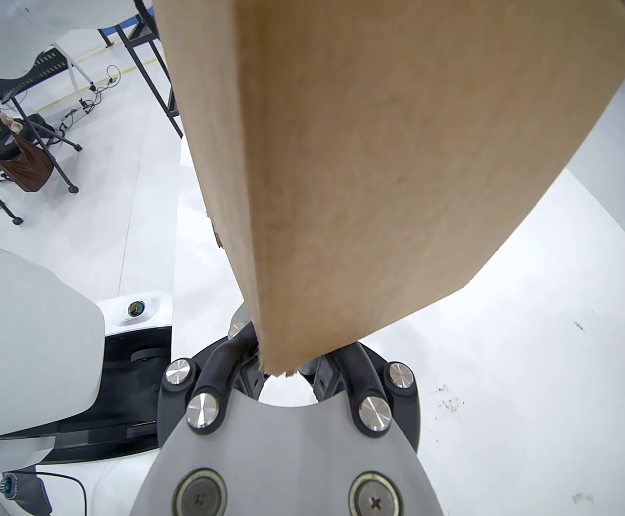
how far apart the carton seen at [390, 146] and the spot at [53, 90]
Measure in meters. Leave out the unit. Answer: 3.664
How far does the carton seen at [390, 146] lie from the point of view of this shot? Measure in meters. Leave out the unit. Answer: 0.034
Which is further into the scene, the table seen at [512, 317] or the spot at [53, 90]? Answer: spot at [53, 90]
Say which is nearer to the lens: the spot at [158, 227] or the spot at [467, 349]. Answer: spot at [467, 349]
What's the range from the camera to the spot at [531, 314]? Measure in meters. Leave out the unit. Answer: 0.229
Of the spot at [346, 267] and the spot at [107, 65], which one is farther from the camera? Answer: spot at [107, 65]
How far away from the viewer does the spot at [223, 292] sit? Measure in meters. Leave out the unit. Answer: 0.309
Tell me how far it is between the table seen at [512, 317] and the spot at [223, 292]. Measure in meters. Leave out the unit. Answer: 0.338
